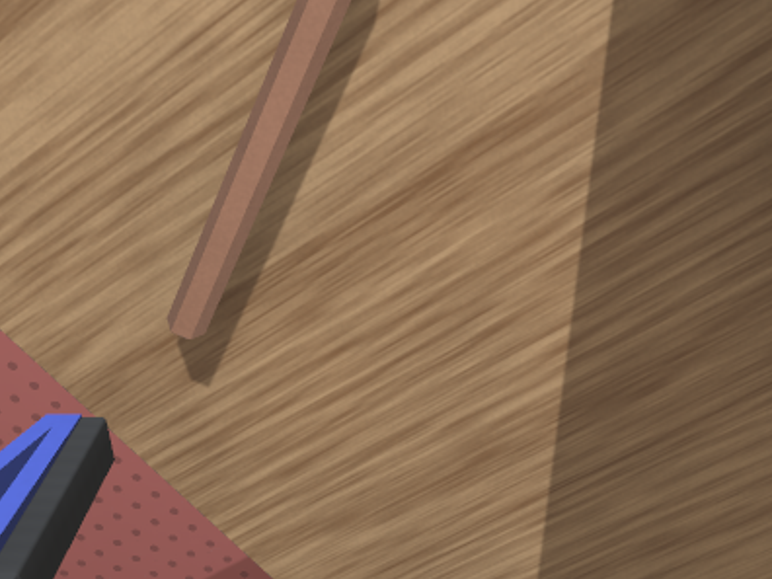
What left/right and up/down correction puts the driver bit dead ahead of the jaws?
left: 34 mm and up: 14 mm
The driver bit: how far in front of the fingers, along the direction the hand points?
53 mm
wrist cam says up or down from the tool axis for the spot at pixel [751, 546]?
down
How far are the pincers' tips from the spot at pixel [347, 478]?
88 mm
For the next grasp on the spot at pixel [751, 546], shift left or shift right?
right
